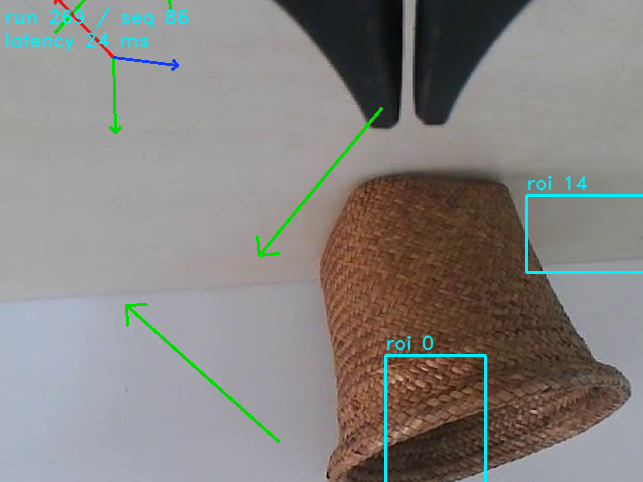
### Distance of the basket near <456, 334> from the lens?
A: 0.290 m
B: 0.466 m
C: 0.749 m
B

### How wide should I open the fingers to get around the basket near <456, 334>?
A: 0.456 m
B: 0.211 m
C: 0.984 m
B

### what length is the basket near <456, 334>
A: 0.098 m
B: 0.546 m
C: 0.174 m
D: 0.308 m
D

